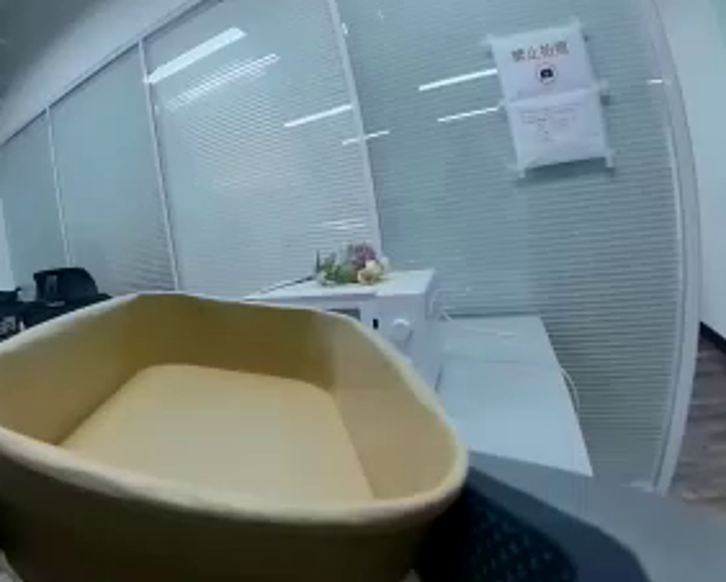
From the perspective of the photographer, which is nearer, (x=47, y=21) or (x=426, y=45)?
(x=426, y=45)

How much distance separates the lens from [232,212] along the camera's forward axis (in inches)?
75.52

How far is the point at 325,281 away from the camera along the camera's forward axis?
1.05 m

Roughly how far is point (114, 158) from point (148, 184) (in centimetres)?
39.8

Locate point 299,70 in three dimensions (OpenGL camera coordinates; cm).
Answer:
(-22.9, 100.9, -165.1)

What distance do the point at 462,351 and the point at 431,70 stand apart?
1061 mm

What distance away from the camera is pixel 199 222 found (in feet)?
6.57

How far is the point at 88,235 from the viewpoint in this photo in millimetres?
2340

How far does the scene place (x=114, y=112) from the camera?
204.0 cm

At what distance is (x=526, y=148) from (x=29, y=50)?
385.6cm

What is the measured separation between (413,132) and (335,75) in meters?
0.42

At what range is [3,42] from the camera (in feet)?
7.11

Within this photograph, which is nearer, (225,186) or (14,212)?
(225,186)

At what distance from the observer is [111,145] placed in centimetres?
210.2

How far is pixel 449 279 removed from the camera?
1674 millimetres

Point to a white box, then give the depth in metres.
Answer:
(384,305), 0.899 metres

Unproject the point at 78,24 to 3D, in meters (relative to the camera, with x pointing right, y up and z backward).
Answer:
(-1.927, 2.056, -1.981)

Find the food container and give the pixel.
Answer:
(212,459)
